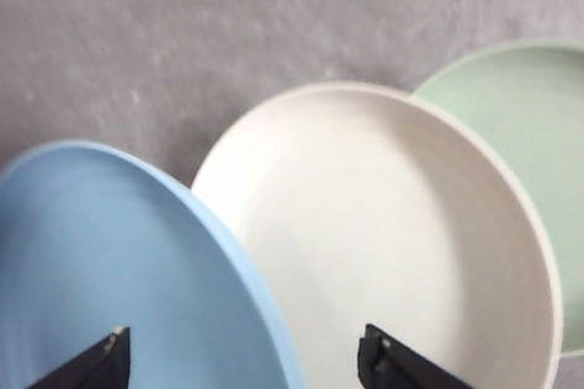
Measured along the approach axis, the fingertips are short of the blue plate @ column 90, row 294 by 10 centimetres.
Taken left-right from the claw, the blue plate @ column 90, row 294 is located 7 centimetres to the left.
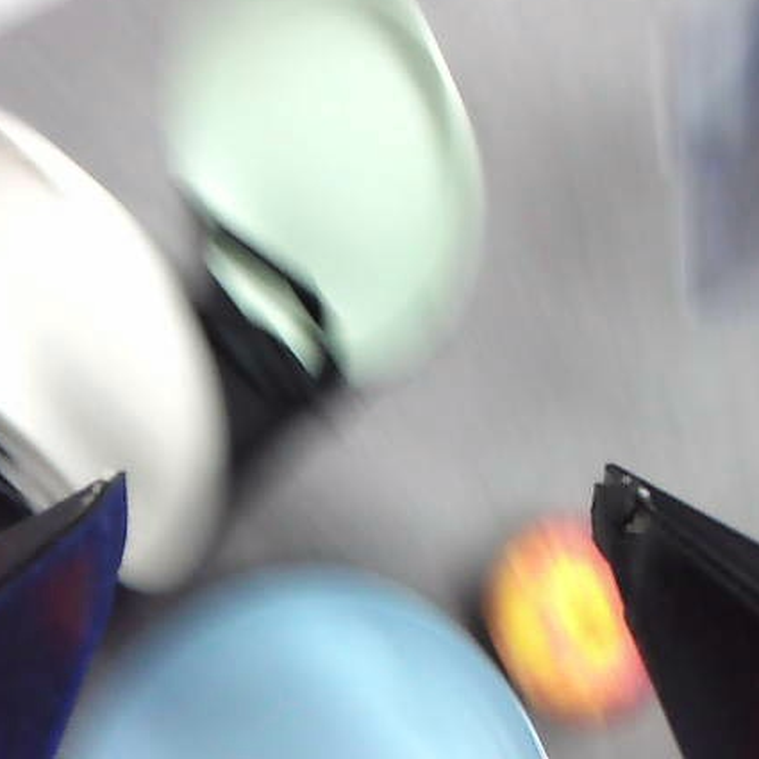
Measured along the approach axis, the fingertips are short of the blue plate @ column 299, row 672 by 19 centimetres.
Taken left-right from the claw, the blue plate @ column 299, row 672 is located 3 centimetres to the left.
